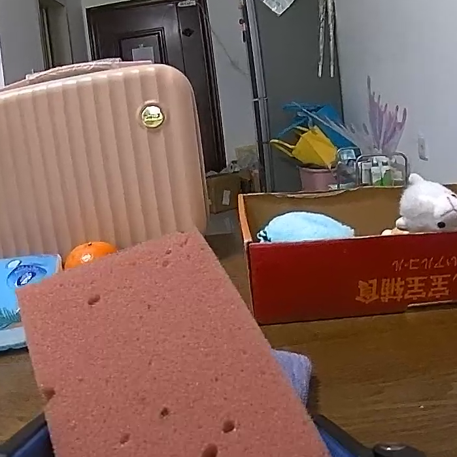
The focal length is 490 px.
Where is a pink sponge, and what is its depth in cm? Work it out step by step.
Location: (167, 388)
Edge pixels: (52, 438), (275, 352)
Span in the image = √((275 - 52)² + (438 - 352)²) = 239 px
Physical span ≈ 6.6 cm
Distance = focal length × physical span / span in the image = 490 × 6.6 / 239 = 13.5 cm
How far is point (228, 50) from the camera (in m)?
4.255
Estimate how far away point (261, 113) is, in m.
2.887
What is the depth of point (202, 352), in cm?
13.8
